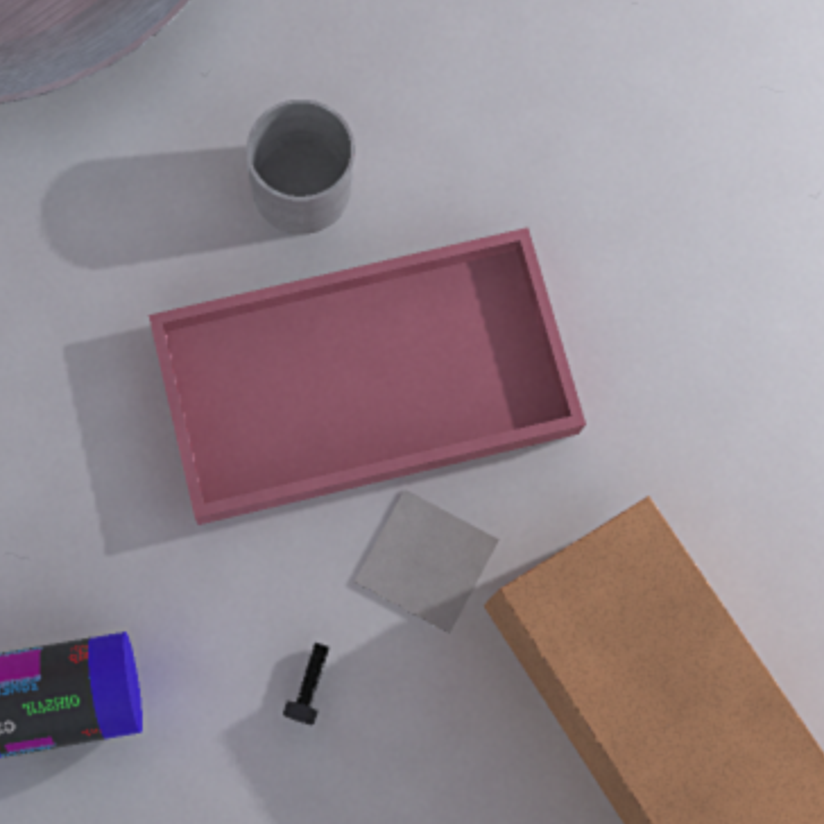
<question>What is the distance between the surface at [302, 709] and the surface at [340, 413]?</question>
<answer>~13.5 cm</answer>
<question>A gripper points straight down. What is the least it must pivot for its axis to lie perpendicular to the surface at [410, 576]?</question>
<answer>~0 degrees</answer>
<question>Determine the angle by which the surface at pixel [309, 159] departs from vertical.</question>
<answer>~90 degrees</answer>
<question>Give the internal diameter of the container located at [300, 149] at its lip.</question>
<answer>~4.5 cm</answer>
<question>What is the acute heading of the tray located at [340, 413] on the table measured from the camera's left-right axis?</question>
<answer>~15 degrees</answer>
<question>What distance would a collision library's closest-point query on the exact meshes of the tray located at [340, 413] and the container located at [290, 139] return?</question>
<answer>~2.7 cm</answer>
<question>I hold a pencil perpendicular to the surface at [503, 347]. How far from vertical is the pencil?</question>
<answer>~0 degrees</answer>
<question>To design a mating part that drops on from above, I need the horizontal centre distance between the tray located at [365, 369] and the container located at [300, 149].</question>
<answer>~10.0 cm</answer>
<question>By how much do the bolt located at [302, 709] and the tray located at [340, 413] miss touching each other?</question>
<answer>~6.4 cm</answer>
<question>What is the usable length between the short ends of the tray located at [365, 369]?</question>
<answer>~16.8 cm</answer>
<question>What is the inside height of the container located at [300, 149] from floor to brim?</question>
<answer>~4.1 cm</answer>
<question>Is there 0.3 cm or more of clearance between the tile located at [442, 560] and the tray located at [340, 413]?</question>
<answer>yes</answer>
